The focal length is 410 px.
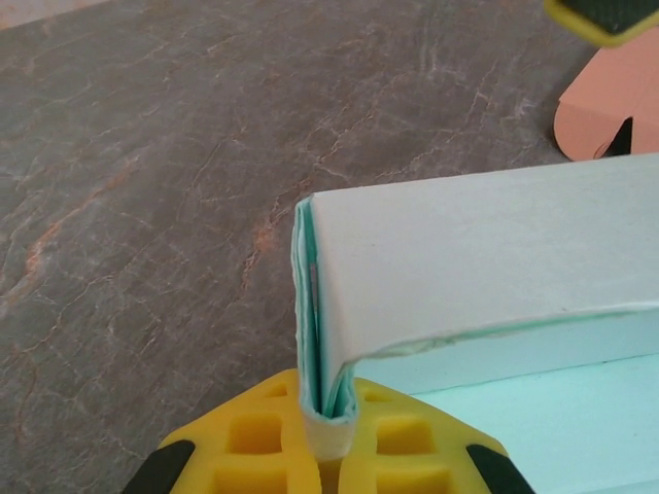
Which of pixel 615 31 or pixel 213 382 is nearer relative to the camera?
pixel 615 31

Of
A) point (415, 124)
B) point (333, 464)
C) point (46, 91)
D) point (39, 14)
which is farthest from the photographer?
point (39, 14)

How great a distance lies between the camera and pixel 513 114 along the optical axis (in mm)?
278

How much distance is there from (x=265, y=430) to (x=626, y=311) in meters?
0.063

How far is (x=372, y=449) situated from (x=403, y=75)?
30.0 centimetres

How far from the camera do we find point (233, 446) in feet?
0.215

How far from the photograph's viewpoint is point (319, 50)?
0.332 m

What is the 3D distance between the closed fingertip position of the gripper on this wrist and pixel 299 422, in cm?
2.5

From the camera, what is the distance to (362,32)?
13.91 inches

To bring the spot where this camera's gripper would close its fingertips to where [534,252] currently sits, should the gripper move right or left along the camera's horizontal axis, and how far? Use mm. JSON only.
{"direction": "right", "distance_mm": 35}

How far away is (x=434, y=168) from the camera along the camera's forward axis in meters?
0.243

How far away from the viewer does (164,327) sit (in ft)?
0.579

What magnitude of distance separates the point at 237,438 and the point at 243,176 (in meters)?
0.187

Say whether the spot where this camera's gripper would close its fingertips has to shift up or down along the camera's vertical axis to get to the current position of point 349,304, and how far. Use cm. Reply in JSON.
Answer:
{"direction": "up", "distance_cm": 2.6}

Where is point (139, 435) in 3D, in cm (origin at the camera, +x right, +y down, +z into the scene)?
(-6.9, 7.0, 14.9)

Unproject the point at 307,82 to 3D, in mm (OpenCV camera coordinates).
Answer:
(-13, -123, 301)

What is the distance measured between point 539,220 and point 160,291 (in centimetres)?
16.5

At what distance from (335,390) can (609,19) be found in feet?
0.260

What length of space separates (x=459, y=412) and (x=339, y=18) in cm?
35.4

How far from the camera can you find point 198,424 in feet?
0.225

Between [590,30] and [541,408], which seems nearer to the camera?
[590,30]

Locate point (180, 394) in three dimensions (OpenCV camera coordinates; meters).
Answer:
(-0.057, 0.058, 0.159)

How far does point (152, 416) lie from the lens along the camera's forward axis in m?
0.154

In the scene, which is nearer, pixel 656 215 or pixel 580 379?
pixel 656 215

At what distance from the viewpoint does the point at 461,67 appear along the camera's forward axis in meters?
0.316

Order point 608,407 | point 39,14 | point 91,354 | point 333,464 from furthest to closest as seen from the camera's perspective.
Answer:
point 39,14 → point 91,354 → point 608,407 → point 333,464

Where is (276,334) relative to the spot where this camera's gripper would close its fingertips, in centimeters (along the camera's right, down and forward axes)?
(-2.2, 0.3, 8.1)
